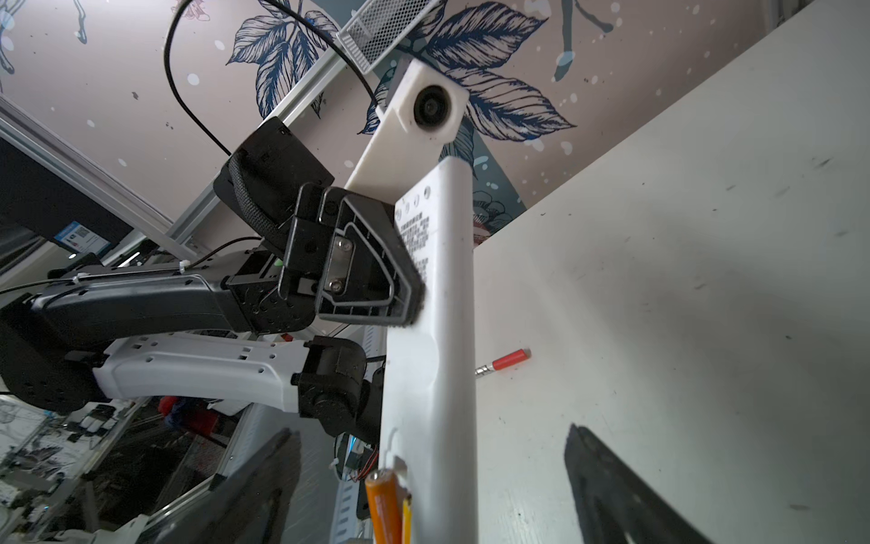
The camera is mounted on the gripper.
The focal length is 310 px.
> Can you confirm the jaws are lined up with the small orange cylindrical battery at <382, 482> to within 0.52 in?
No.
